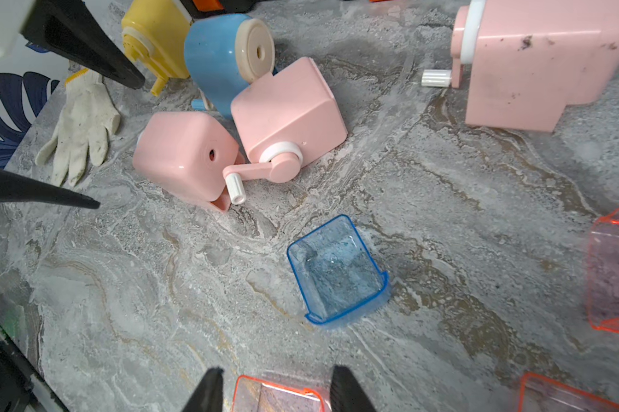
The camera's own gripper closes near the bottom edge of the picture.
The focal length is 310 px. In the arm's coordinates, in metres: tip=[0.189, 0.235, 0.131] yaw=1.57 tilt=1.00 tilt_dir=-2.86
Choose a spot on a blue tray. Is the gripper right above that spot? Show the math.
Blue tray: at (343, 283)
Spot straight below the gripper: (356, 384)
Offset right in the image ≈ -0.002 m
Offset up in the image ≈ 0.060 m
Image right, in the arm's axes = (cos(yaw), sin(yaw)) = (cos(1.57), sin(1.57)) = (0.001, 1.000)
Image up, in the arm's axes = (-sin(yaw), cos(yaw)) = (-1.000, 0.001)
Move = offset right * image right + offset up * image up = -0.002 * (0.001, 1.000) + 0.060 * (-1.000, 0.001) = (-0.060, -0.002) m
Goal = tip + move = (0.189, 0.235) + (-0.060, -0.002) = (0.129, 0.233) m
Distance to move = sqrt((-0.060)^2 + (-0.002)^2) = 0.060 m
Lined up (within 0.02 m)? 0.060 >= 0.02, so no
